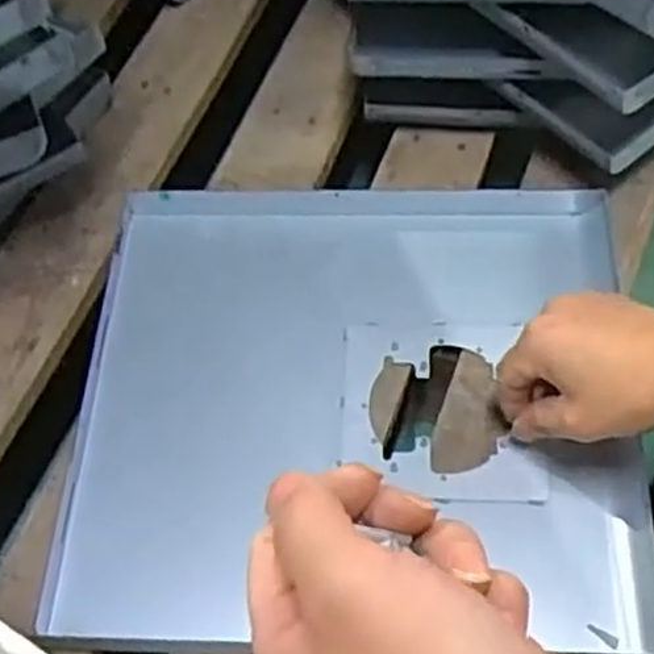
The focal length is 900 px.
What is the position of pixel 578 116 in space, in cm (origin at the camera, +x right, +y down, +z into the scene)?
(18.0, -15.0, 65.2)

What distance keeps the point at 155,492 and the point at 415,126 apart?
340 mm

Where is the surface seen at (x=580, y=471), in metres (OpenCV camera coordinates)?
(0.154, 0.088, 0.538)

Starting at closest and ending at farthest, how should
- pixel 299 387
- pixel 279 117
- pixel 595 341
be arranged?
1. pixel 595 341
2. pixel 299 387
3. pixel 279 117

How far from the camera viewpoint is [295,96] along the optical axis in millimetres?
726

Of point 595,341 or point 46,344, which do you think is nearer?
point 595,341

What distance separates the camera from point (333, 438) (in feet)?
1.85

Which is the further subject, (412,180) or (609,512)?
(412,180)

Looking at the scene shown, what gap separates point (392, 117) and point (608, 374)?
0.31 meters

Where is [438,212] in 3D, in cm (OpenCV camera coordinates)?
(8.0, -8.1, 64.6)

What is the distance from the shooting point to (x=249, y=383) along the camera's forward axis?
0.59 meters

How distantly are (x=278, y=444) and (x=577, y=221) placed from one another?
0.27m

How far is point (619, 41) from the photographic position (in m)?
0.59

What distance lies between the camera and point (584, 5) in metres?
0.58

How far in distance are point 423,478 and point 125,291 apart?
0.24 m

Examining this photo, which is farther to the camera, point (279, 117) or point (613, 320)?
point (279, 117)

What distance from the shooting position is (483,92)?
0.67 meters

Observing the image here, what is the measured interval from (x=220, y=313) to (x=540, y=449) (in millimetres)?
230

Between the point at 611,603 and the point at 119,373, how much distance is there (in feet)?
1.11

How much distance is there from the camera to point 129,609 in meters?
0.49

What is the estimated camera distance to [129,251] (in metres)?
0.64

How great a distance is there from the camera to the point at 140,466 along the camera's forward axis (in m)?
0.56

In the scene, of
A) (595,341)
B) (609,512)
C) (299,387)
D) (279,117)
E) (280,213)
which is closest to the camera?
(595,341)
